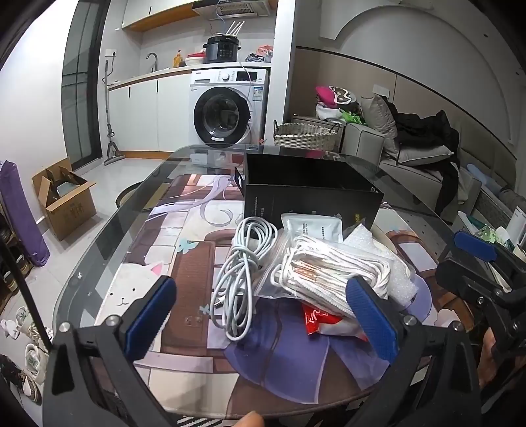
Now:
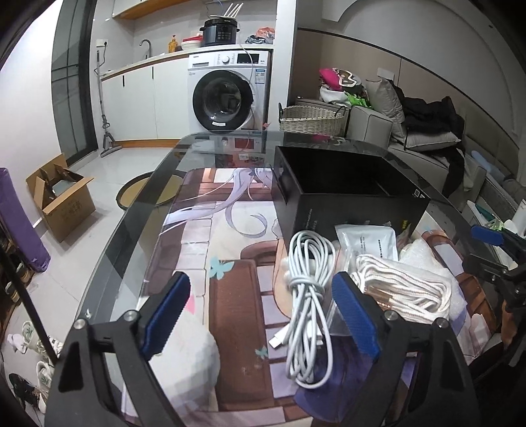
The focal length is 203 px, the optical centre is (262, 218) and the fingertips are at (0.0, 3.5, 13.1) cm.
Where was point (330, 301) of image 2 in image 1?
[263, 269]
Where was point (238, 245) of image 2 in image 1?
[205, 231]
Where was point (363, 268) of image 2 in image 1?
[296, 244]
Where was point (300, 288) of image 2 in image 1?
[235, 254]
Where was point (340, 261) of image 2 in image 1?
[281, 241]
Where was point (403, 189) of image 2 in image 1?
[361, 189]
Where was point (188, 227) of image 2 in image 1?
[168, 216]
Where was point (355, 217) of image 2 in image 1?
[304, 208]
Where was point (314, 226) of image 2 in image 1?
[262, 213]
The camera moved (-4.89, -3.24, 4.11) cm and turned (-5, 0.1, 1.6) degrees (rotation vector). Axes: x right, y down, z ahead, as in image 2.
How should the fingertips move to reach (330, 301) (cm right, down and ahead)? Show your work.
In image 1: (263, 269)
Lens distortion: too large to triangulate
Depth by eye ≈ 13.7 cm
Right of the camera ≈ 5.1 cm
Down from the camera ≈ 6.2 cm
Offset = (right, down, depth) - fingertips = (5.1, 6.2, 13.7) - (0.0, 3.5, 13.1) = (5.1, 2.7, 0.6) cm
Between the fingers? no
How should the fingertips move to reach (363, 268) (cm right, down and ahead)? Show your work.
In image 1: (296, 244)
Lens distortion: too large to triangulate
Depth by eye ≈ 14.3 cm
Right of the camera ≈ 8.0 cm
Down from the camera ≈ 4.0 cm
Offset = (right, down, depth) - fingertips = (8.0, 4.0, 14.3) - (0.0, 3.5, 13.1) = (8.0, 0.5, 1.2) cm
Between the fingers? no
